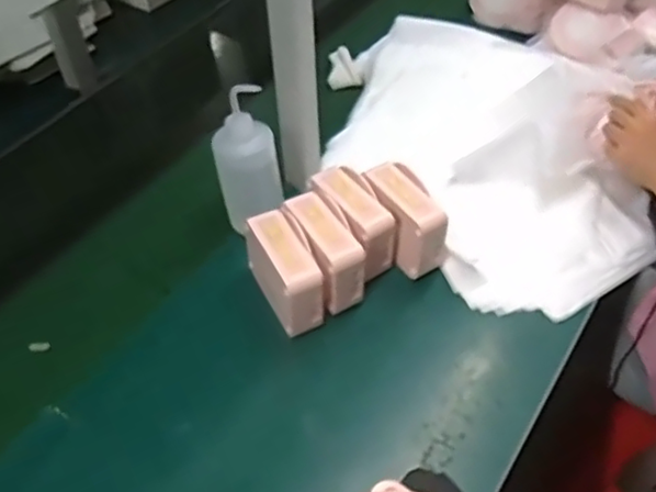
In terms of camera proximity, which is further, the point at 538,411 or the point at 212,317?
the point at 212,317

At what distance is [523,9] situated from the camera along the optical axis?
1.192 m

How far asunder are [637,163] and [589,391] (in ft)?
2.012

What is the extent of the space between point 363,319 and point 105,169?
47.8cm

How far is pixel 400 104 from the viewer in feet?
3.367

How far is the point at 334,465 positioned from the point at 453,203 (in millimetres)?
402

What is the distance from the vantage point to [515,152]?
3.075 ft

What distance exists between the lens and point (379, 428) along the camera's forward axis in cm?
73.3

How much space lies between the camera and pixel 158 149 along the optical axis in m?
1.095

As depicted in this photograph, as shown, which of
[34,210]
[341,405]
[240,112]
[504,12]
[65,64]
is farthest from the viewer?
[504,12]

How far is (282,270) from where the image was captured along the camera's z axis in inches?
29.80

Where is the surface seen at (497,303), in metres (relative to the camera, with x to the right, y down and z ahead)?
(0.203, 0.069, 0.840)

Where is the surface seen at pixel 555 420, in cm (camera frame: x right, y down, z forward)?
(43.7, 33.4, 134.4)

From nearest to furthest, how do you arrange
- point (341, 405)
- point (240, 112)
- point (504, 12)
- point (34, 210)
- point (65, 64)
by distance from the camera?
point (341, 405) → point (240, 112) → point (34, 210) → point (65, 64) → point (504, 12)

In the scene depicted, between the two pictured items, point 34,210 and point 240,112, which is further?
point 34,210

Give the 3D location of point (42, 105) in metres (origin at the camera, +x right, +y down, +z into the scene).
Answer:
(-0.452, -0.221, 1.108)

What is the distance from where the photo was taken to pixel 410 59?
1.076 m

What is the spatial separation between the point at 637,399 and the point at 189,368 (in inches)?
25.27

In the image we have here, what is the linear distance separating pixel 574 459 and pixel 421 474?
2.482 feet

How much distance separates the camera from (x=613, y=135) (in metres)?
0.852

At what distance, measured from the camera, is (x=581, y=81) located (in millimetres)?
921

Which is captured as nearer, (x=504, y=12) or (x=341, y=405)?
(x=341, y=405)

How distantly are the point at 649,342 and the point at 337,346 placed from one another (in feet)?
1.433
